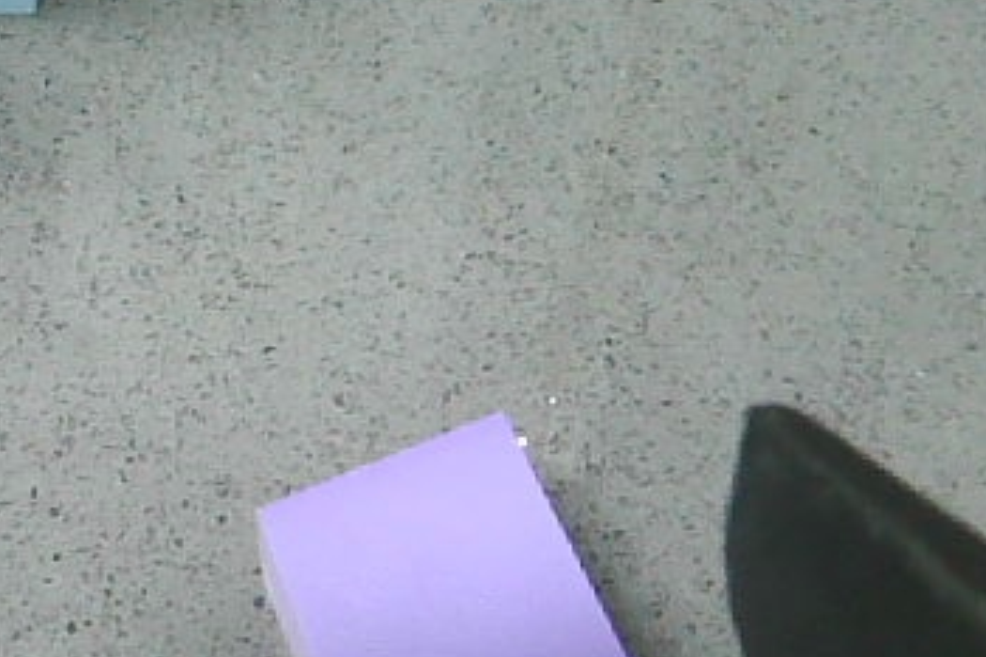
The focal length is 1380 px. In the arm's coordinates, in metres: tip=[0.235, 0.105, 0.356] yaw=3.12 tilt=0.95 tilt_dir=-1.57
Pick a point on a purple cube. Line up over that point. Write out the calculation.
Purple cube: at (452, 635)
Where the gripper would land: below the picture
Gap right in the picture ≈ 0.022 m
Gap up in the picture ≈ 0.039 m
Picture right, in the arm's axes = (cos(yaw), sin(yaw)) = (cos(3.12), sin(3.12)) = (-1.000, 0.022)
Picture up, in the arm's axes = (-sin(yaw), cos(yaw)) = (-0.022, -1.000)
Move = gap right × picture right + gap up × picture up = 0.022 × (-1.000, 0.022) + 0.039 × (-0.022, -1.000) = (-0.023, -0.039) m
New position = tip + move = (0.235, 0.105) + (-0.023, -0.039) = (0.212, 0.066) m
Distance to move = √((-0.023)² + (-0.039)²) = 0.045 m
Lined up to begin with (within 0.02 m)? 0.045 ≥ 0.02, so no
